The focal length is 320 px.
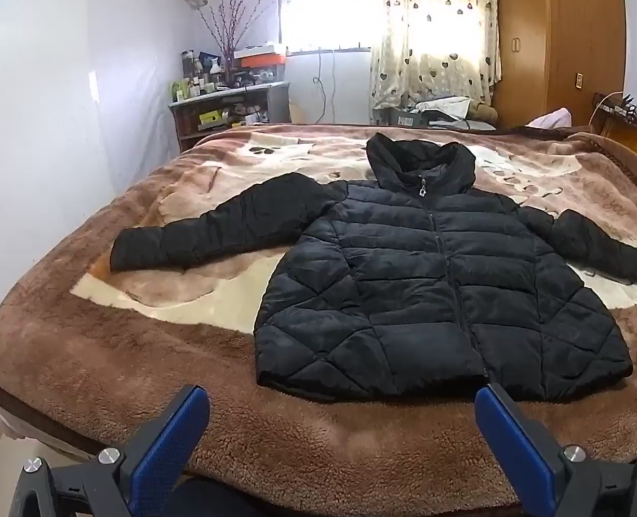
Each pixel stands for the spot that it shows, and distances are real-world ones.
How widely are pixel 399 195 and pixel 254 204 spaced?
306 mm

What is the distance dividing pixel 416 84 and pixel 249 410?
2.261 m

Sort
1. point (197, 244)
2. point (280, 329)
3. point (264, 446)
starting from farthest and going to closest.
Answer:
point (197, 244)
point (280, 329)
point (264, 446)

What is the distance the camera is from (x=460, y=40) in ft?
5.470

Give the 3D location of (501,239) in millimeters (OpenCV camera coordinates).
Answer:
(335, -43, 520)

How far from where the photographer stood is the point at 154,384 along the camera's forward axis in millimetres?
329

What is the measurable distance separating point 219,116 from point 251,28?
737 mm

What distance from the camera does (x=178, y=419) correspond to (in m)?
0.084

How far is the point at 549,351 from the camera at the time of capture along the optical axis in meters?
0.319

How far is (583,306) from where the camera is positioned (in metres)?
0.364

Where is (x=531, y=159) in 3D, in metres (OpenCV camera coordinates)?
(0.858, -0.438, 1.057)

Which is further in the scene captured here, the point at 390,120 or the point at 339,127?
the point at 390,120

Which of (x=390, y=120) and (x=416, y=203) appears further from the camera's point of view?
(x=390, y=120)

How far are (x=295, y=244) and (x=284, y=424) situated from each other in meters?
0.318

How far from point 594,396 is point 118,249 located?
0.814 metres

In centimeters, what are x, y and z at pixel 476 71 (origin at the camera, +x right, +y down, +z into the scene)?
(104.9, -134.0, 174.8)

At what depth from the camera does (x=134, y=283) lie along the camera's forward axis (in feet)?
1.645

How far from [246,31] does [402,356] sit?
2.424 meters

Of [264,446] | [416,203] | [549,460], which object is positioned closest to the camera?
[549,460]

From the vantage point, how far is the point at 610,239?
0.488m

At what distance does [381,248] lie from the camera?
1.705ft

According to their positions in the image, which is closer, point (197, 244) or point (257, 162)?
point (197, 244)

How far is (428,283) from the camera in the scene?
17.53 inches
